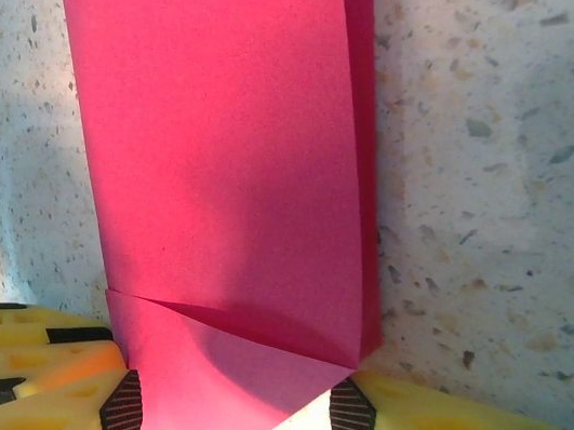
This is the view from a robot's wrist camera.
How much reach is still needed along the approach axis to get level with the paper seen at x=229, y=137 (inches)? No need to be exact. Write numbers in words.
One inch
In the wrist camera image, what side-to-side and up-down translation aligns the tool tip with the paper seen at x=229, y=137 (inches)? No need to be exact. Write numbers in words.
Zero inches left; two inches up
